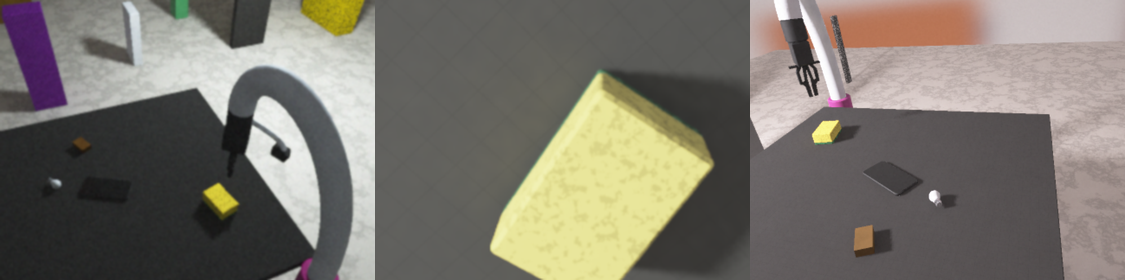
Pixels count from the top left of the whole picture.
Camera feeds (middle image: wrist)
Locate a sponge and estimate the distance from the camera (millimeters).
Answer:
(602, 190), 238 millimeters

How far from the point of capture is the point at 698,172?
0.232 metres

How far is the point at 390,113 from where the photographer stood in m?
0.273

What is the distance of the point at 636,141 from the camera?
0.229 m

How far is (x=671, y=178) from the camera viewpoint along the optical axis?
9.22 inches

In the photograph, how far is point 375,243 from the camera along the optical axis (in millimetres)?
299

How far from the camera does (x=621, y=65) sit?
256 mm
